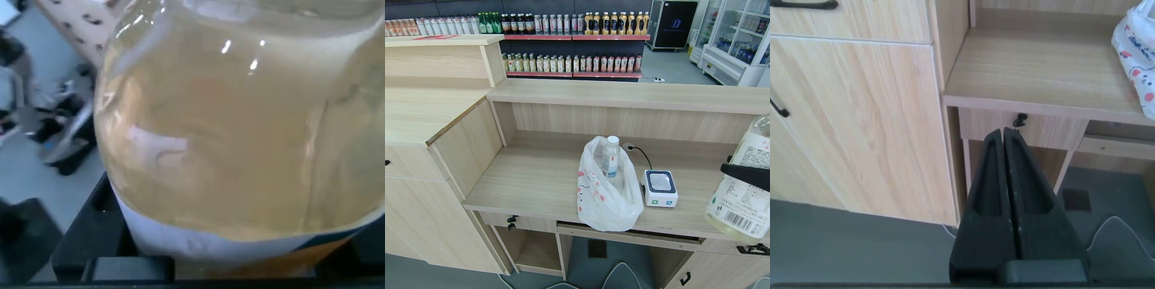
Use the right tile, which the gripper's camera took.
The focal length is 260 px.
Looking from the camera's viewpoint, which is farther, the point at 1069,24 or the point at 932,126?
the point at 1069,24

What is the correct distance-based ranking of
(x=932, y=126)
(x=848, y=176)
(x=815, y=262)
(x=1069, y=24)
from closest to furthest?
(x=932, y=126) → (x=1069, y=24) → (x=848, y=176) → (x=815, y=262)

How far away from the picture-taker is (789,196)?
1.079 m

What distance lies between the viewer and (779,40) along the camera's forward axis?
0.555 metres

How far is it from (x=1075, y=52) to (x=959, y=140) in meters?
0.398

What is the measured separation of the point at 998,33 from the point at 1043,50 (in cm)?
14.9

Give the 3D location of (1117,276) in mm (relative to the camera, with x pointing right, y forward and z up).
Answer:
(591, 951, -503)

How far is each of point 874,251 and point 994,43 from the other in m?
0.894

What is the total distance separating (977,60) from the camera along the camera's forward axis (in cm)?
67.9

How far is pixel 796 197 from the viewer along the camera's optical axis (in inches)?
42.60

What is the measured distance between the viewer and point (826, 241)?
1080mm

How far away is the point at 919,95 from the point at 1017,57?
280 mm

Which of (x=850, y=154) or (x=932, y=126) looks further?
(x=850, y=154)

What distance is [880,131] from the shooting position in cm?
70.6

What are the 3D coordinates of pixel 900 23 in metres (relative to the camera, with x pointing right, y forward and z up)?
(-0.113, 0.488, 0.221)

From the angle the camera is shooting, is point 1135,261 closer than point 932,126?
No

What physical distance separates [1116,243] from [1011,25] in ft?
3.091

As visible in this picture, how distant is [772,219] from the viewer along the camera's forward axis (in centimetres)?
115.2

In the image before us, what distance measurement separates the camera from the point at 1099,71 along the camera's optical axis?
0.631 metres

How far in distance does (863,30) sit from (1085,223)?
1.086m

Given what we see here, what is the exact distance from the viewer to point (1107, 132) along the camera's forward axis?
2.075 ft

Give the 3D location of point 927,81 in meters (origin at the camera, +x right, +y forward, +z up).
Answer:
(-0.074, 0.570, 0.134)

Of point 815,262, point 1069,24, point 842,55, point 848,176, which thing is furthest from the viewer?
point 815,262
